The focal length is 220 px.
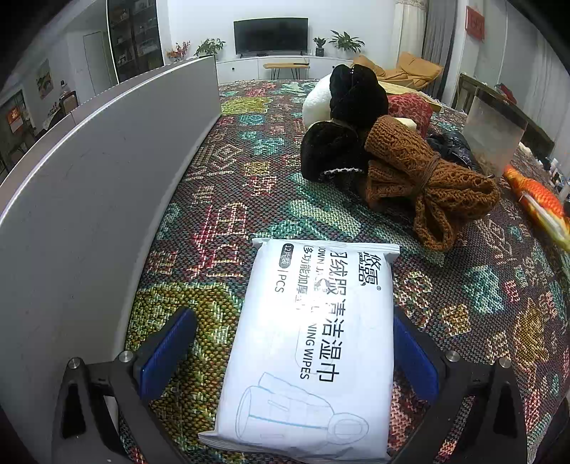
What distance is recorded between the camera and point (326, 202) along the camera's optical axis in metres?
0.171

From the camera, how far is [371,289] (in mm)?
99

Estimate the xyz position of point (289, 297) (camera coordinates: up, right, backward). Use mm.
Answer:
(-24, 1, -99)

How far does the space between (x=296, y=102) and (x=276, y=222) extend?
0.279m

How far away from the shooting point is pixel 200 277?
13.3cm

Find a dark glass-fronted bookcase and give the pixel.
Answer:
(133, 37)

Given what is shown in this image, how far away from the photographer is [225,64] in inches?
76.46

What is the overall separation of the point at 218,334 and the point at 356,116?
0.185 meters

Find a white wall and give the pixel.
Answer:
[200, 21]

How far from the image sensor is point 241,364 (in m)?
0.081

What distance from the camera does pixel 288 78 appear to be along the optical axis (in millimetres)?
2069

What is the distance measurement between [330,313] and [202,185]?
0.159 m

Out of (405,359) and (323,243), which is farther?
(323,243)

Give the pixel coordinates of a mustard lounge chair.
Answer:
(409, 70)

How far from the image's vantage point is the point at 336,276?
0.342ft

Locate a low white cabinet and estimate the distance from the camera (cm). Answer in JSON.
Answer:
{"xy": [246, 67], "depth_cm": 199.7}

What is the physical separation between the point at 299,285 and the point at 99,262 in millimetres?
111

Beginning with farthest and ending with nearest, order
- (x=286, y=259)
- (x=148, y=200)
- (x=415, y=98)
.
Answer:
(x=415, y=98)
(x=148, y=200)
(x=286, y=259)

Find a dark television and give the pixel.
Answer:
(270,35)

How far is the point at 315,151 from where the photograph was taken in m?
0.156

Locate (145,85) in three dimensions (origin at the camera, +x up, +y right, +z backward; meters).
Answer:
(0.116, -0.103, -0.102)

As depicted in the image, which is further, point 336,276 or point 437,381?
point 336,276
